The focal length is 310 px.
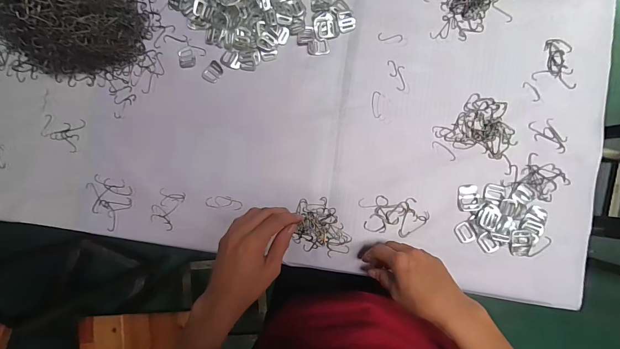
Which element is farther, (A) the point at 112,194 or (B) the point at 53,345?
(B) the point at 53,345

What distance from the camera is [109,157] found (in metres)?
0.493

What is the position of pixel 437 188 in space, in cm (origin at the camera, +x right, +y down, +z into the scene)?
(19.1, 2.0, 46.4)

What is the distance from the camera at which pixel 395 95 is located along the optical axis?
47.5cm

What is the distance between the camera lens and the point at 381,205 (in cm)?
46.8

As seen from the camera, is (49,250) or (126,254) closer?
(49,250)

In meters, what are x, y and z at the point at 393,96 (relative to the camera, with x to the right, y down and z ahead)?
(0.128, -0.119, 0.475)

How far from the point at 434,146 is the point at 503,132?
0.103 m

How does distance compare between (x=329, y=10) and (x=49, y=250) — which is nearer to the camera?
(x=329, y=10)

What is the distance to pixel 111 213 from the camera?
48.6 centimetres

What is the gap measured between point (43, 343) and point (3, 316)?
177 millimetres

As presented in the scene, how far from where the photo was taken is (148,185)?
1.597ft

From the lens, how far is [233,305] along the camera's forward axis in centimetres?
30.7

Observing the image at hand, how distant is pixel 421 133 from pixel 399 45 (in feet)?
0.463

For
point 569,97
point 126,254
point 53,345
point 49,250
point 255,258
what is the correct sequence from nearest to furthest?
point 255,258 < point 569,97 < point 53,345 < point 49,250 < point 126,254

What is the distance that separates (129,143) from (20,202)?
0.202 m

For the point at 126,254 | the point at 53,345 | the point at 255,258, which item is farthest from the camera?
the point at 126,254

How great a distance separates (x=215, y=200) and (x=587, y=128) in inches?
22.24

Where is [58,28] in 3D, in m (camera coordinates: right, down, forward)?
(-0.334, -0.194, 0.411)

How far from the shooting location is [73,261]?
1.167 m

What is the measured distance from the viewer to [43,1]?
0.404m

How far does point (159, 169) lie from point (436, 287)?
0.422 m

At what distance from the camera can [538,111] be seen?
461 millimetres
